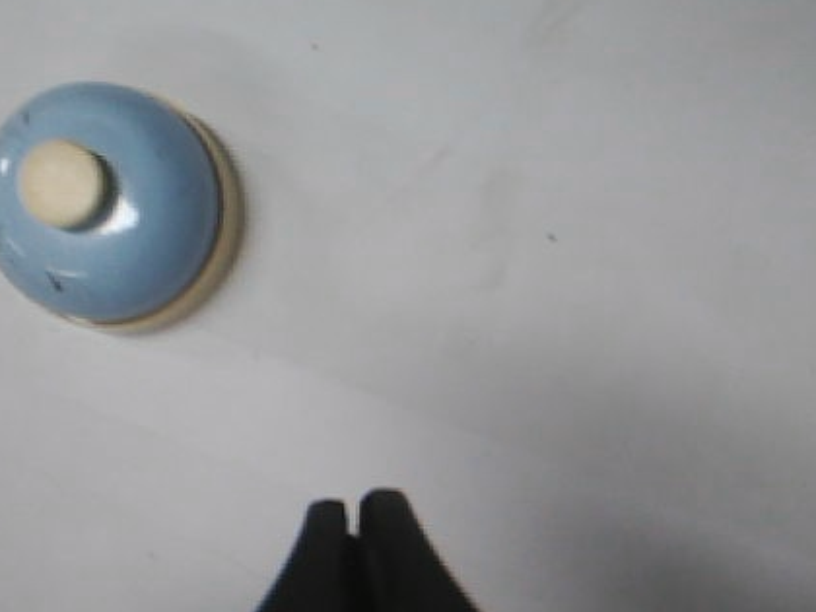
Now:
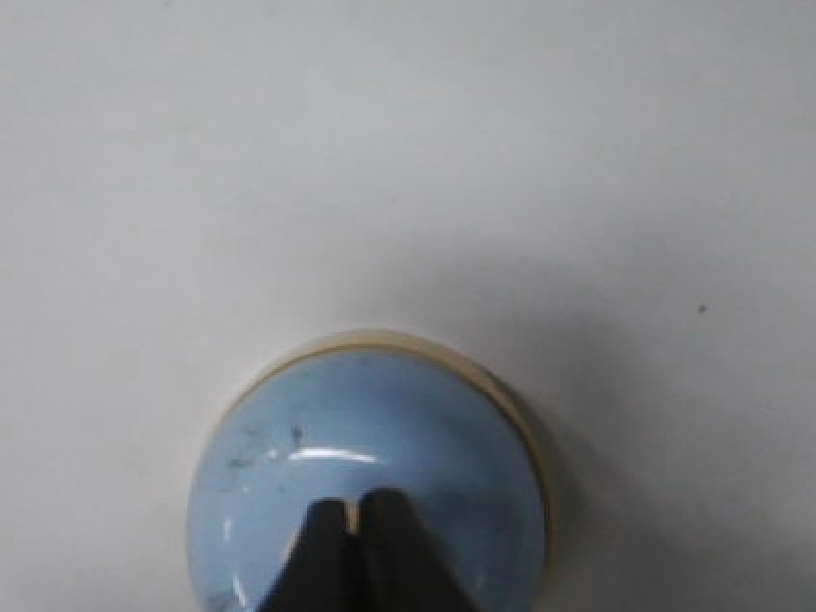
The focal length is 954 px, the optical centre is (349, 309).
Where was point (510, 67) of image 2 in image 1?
out of view
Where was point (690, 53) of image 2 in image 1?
out of view
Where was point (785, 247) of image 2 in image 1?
[376, 16]
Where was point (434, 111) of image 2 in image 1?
out of view
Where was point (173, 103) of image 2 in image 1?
out of view
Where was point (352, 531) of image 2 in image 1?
on the gripper
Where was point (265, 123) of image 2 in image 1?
out of view
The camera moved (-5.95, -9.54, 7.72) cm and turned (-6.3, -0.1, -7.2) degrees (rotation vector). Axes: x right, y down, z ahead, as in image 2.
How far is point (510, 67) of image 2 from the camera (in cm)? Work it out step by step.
Same point in image 1: out of view, so can't triangulate
Depth ≈ 17.7 cm
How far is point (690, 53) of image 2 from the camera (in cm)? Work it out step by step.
Same point in image 1: out of view, so can't triangulate
Depth ≈ 17.4 cm
